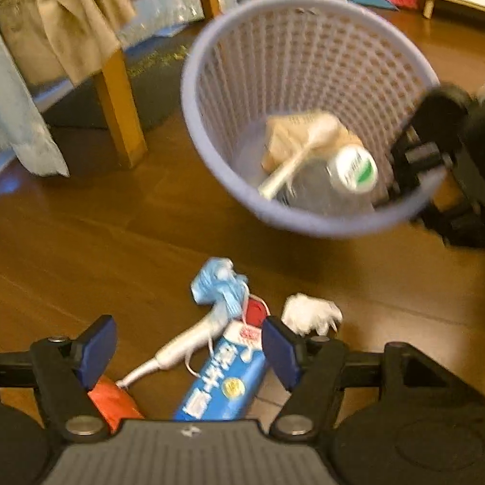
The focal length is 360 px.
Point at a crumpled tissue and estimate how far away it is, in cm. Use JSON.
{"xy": [310, 312], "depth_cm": 33.9}
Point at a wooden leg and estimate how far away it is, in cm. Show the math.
Position in the image: (117, 107)
Endpoints: (102, 114), (136, 105)
Size in the image = √((136 - 102)² + (114 - 105)²) = 35 px
True size ≈ 5.6 cm
Distance = focal length · true size / size in the image = 360 · 5.6 / 35 = 57.6 cm
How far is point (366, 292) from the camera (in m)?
0.37
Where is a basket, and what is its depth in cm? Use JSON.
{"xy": [199, 113], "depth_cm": 28.1}
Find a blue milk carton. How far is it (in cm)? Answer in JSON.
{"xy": [224, 386], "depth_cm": 30.0}
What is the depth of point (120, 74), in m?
0.51
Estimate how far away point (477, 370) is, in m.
0.27
